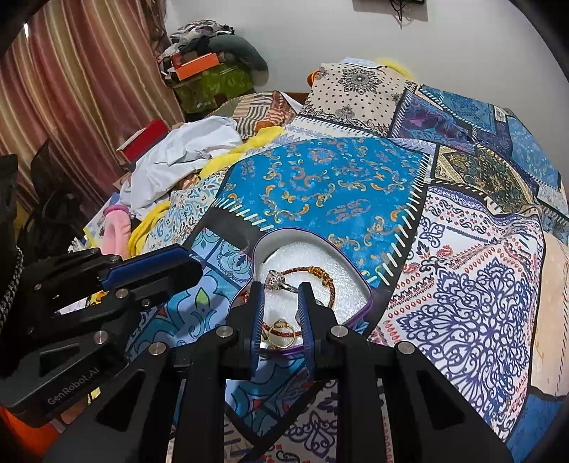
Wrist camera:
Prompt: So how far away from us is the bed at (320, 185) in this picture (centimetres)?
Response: about 24 cm

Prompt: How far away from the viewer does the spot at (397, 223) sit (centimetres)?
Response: about 18 cm

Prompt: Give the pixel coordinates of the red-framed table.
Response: not found

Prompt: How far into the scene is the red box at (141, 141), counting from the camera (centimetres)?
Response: about 88 cm

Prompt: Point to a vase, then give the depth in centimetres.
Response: can't see any vase

